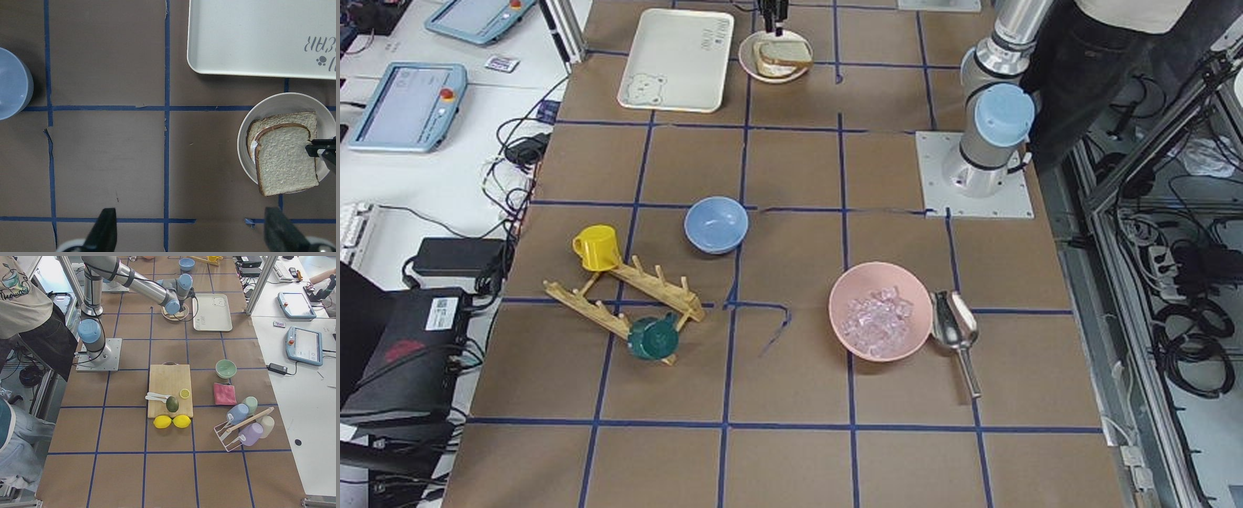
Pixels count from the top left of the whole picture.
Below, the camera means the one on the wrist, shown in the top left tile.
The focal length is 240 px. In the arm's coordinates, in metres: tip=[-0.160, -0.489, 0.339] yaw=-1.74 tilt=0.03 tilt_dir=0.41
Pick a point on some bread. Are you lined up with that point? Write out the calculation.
Bread: at (286, 168)
Where the gripper would land: (178, 141)
Gap right in the picture: about 0.205 m
Gap up in the picture: about -0.047 m
Picture right, in the arm's axes = (cos(yaw), sin(yaw)) = (cos(-1.74), sin(-1.74)) = (-0.168, -0.986)
Picture up, in the arm's axes = (-sin(yaw), cos(yaw)) = (0.986, -0.168)
Move = gap right * picture right + gap up * picture up = 0.205 * (-0.168, -0.986) + (-0.047) * (0.986, -0.168) = (-0.081, -0.194) m
Target = tip + move = (-0.160, -0.489) + (-0.081, -0.194) = (-0.241, -0.683) m
Length of the move = sqrt((-0.081)^2 + (-0.194)^2) = 0.210 m
Lined up (within 0.02 m)? 0.210 >= 0.02, so no
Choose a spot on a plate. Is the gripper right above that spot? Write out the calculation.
Plate: at (244, 147)
Where the gripper would land: (178, 141)
Gap right in the picture: about 0.136 m
Gap up in the picture: about -0.013 m
Picture right, in the arm's axes = (cos(yaw), sin(yaw)) = (cos(-1.74), sin(-1.74)) = (-0.168, -0.986)
Picture up, in the arm's axes = (-sin(yaw), cos(yaw)) = (0.986, -0.168)
Move = gap right * picture right + gap up * picture up = 0.136 * (-0.168, -0.986) + (-0.013) * (0.986, -0.168) = (-0.036, -0.132) m
Target = tip + move = (-0.160, -0.489) + (-0.036, -0.132) = (-0.196, -0.621) m
Length of the move = sqrt((-0.036)^2 + (-0.132)^2) = 0.137 m
Lined up (within 0.02 m)? 0.137 >= 0.02, so no
